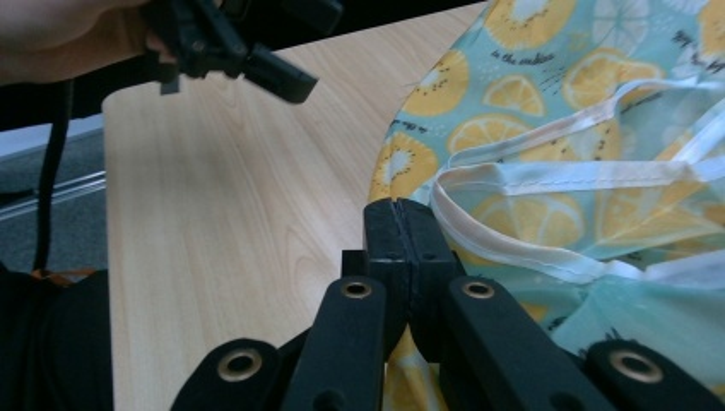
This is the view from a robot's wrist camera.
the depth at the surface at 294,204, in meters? 0.301 meters.
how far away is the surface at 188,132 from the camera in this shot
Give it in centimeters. 36.8 centimeters.
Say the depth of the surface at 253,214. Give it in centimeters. 29.5 centimeters.
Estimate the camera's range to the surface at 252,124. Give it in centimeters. 37.4 centimeters.
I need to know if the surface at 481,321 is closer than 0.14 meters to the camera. Yep.
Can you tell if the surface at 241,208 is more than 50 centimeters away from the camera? Nope.
